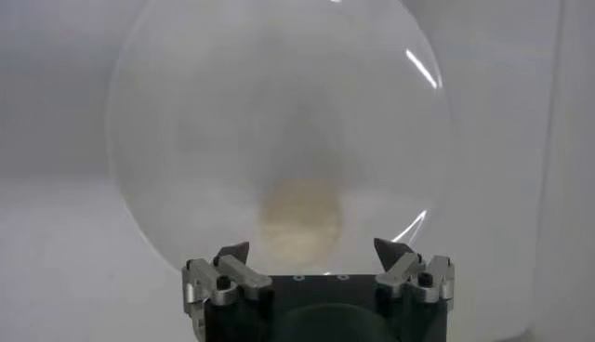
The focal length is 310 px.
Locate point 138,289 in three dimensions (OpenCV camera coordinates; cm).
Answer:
(-14.3, 10.0, 26.9)

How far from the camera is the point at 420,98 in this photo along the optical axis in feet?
1.02

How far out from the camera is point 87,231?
0.828 ft

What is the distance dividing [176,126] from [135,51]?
0.06 m

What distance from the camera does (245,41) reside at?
0.27 m

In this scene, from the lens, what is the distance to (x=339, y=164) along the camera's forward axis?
30.9cm

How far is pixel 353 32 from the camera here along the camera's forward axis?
291mm

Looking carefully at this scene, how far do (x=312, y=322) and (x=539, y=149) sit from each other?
42.7 centimetres

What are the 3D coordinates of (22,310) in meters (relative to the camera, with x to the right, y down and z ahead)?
(-0.222, 0.108, 0.244)

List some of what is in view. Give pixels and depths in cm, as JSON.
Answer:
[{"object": "baozi", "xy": [299, 210], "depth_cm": 30.1}]

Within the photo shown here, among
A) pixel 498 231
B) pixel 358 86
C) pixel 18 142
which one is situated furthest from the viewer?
pixel 498 231

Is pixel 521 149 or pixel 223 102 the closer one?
pixel 223 102

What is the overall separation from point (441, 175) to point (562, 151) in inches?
8.02

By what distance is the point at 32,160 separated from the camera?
23.7 cm

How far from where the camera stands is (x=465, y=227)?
37.7 centimetres

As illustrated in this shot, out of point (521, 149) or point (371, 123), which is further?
point (521, 149)

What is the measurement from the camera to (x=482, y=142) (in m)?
0.37

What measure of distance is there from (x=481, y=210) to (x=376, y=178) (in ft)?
0.54
